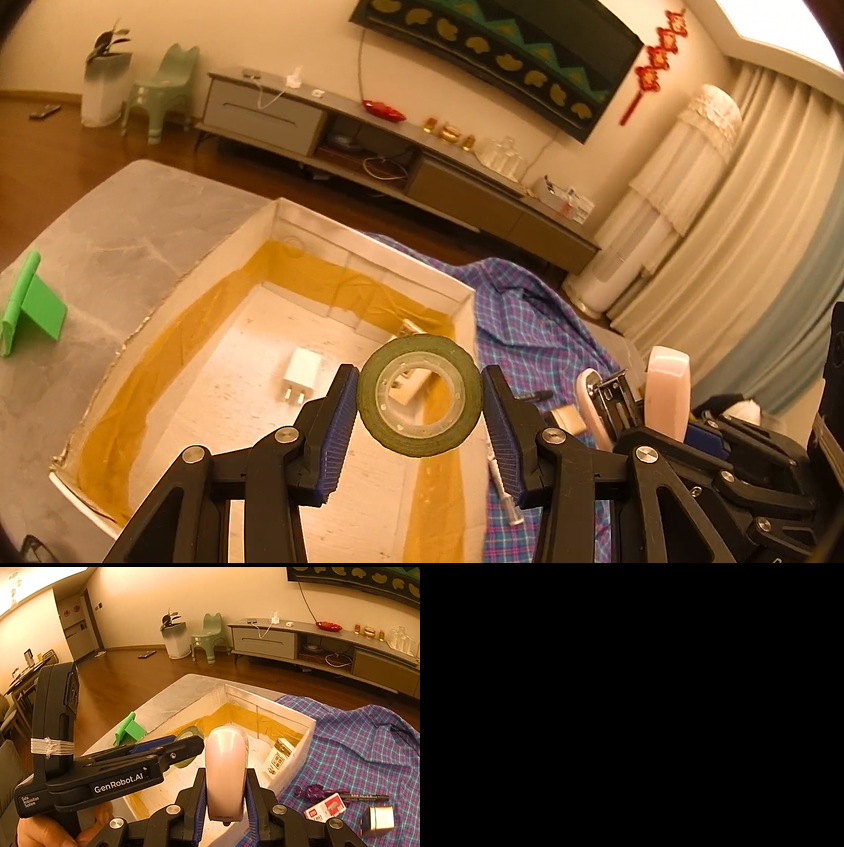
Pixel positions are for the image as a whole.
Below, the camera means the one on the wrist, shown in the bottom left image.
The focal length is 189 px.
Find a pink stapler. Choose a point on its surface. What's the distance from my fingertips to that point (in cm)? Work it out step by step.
Where the fingertips would meet: at (227, 776), depth ≈ 12.9 cm
Pink stapler: at (225, 777), depth ≈ 10.1 cm
Ahead = object depth − fingertip depth = 10.1 − 12.9 = -2.8 cm
Right of the fingertips ≈ -0.1 cm
Down from the fingertips ≈ -0.7 cm
Straight-line distance = √(ahead² + right² + down²) = √((-2.8)² + (-0.1)² + (-0.7)²) = 2.9 cm
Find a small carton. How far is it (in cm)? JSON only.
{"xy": [279, 756], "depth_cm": 33.5}
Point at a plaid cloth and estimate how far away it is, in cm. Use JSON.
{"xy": [363, 738], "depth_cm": 39.5}
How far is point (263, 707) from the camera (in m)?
0.371
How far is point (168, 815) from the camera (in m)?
0.074
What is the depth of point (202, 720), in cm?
41.8
